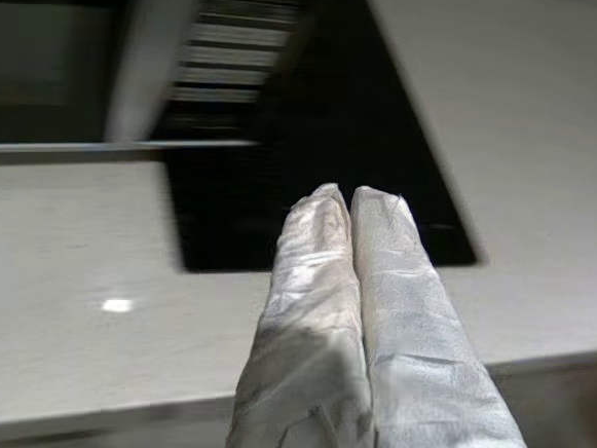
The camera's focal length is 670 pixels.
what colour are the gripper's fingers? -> whitish grey
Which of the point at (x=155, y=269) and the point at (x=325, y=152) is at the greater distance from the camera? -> point at (x=325, y=152)
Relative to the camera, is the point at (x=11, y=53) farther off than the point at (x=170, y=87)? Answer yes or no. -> no
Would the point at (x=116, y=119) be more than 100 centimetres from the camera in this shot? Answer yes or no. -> no
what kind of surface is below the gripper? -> a pale, shiny countertop
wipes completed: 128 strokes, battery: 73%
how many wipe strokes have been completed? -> 128 strokes
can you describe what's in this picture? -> a blurry view of two wrapped gripper fingers reaching over a light counter with a dark glossy panel set on it.
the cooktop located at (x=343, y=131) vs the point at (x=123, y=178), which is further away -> cooktop located at (x=343, y=131)
